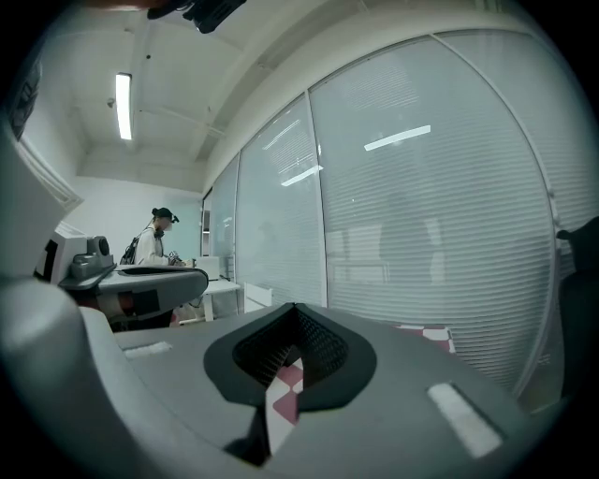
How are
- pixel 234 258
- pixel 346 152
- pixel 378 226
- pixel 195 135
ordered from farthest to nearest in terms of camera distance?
pixel 195 135, pixel 234 258, pixel 346 152, pixel 378 226

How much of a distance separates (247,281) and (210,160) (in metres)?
2.824

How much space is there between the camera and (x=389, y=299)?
18.76 inches

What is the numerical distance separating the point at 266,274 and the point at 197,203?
270.8cm

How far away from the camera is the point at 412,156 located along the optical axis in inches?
16.86

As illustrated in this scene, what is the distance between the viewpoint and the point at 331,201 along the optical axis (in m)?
0.683

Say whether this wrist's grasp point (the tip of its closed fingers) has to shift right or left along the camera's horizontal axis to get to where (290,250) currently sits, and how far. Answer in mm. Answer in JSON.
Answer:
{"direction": "left", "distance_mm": 45}

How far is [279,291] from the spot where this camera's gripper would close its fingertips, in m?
0.862

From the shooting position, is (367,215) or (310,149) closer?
(367,215)

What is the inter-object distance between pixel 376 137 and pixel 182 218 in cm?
330.6

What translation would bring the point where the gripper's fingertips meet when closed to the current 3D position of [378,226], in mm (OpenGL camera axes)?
(331, 93, -424)

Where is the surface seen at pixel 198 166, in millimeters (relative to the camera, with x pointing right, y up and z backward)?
(-2297, 1621, -2641)

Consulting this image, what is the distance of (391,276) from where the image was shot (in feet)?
1.586

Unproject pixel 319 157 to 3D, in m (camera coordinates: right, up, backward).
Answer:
(0.116, 0.449, -0.737)

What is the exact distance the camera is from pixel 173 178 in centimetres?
225.8

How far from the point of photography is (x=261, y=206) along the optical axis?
108.4cm

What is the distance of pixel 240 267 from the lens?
4.202 feet

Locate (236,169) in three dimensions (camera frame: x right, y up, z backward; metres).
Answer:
(-0.740, 0.790, -1.496)

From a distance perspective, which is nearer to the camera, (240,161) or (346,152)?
(346,152)

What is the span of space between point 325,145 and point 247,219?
2.873 ft

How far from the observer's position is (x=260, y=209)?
1087mm

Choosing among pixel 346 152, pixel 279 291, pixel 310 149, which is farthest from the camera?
pixel 279 291

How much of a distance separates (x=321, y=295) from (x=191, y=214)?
3.082m

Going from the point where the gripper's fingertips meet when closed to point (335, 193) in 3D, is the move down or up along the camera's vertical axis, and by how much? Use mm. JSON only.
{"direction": "up", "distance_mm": 268}

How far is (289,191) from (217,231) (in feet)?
4.614

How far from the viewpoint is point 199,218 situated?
2631mm

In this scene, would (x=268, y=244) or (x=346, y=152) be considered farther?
(x=268, y=244)
